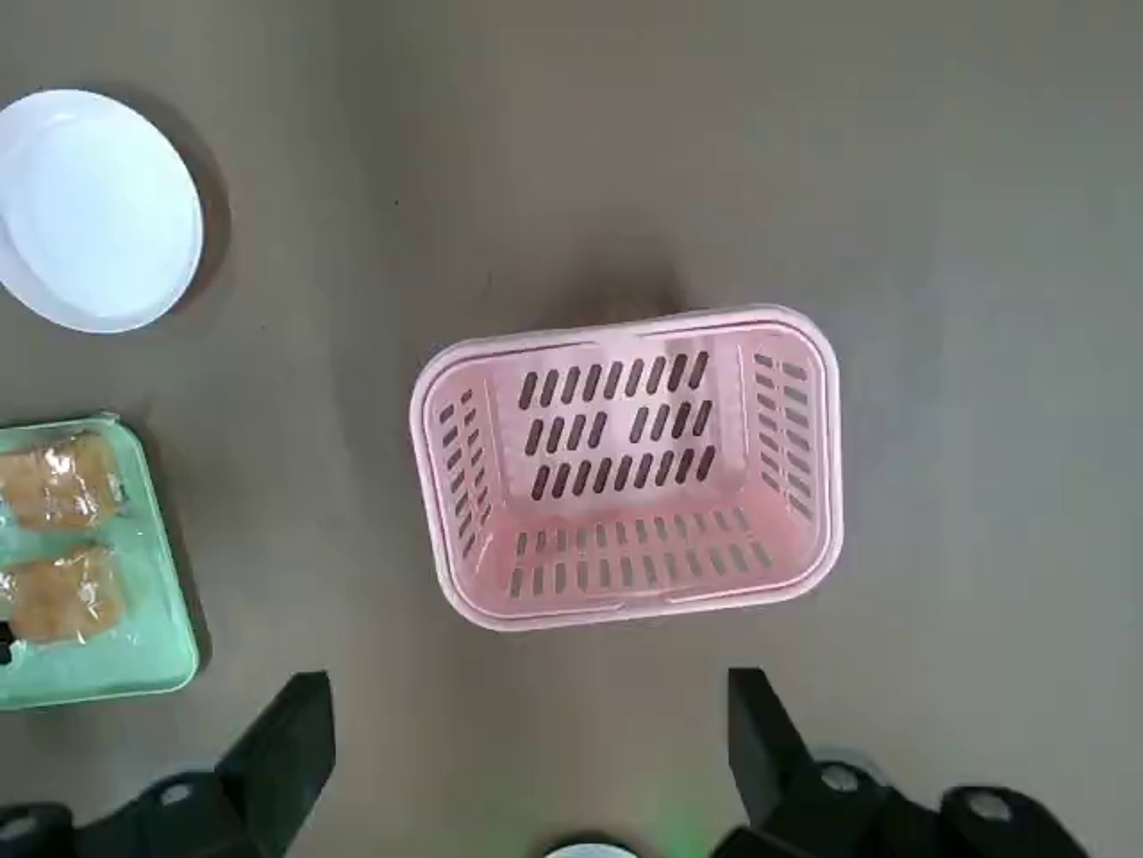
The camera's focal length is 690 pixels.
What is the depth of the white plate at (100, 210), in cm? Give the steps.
Physical size ≈ 18.3 cm
Edges: (101, 97), (101, 331)
Size in the image = 331 - 97 = 234 px
Distance = focal length * physical size / size in the image = 690 * 18.3 / 234 = 54.0 cm
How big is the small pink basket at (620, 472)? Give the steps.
Physical size ≈ 27.6 cm
Edges: (424, 493), (837, 446)
Size in the image = sqrt((837 - 424)^2 + (493 - 446)^2) = 416 px
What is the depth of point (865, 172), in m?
0.551
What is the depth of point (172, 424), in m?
0.605
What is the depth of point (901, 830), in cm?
9.2
